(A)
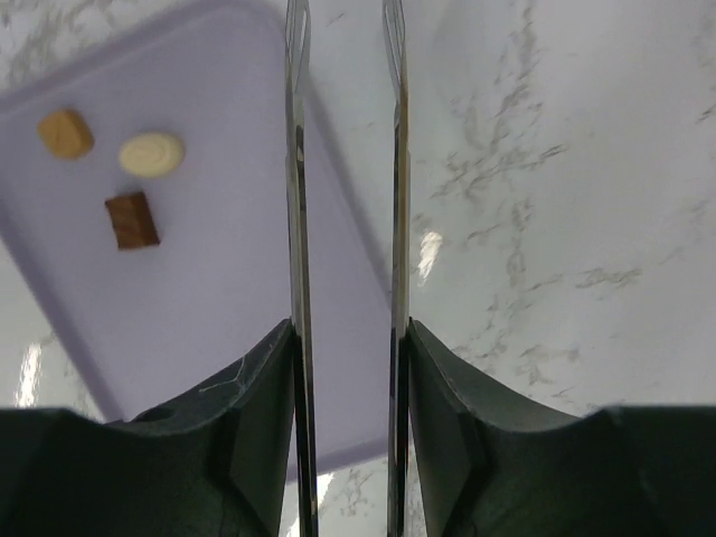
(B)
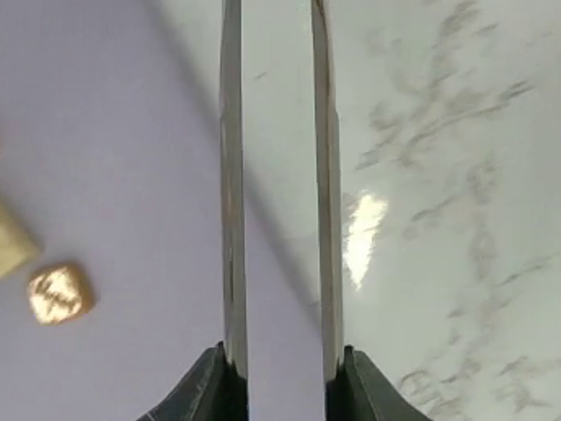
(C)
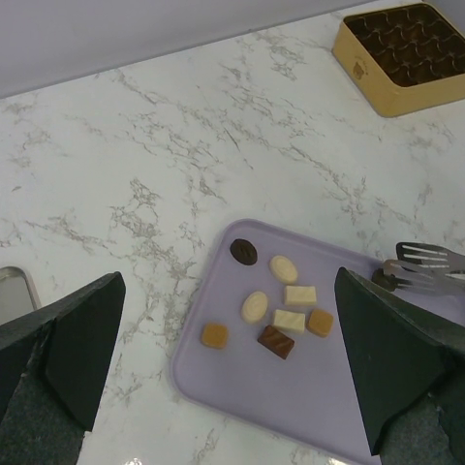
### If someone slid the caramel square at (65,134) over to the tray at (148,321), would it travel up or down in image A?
Down.

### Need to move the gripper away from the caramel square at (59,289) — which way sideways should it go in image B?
Right.

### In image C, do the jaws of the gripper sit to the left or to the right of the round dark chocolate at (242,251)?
Left.

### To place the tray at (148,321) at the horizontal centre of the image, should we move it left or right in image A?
Right.

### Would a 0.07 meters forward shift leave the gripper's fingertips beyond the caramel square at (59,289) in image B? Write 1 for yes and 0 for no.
0

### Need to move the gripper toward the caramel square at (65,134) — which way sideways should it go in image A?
Left.

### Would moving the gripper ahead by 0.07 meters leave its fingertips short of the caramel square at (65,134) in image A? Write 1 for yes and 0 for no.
1

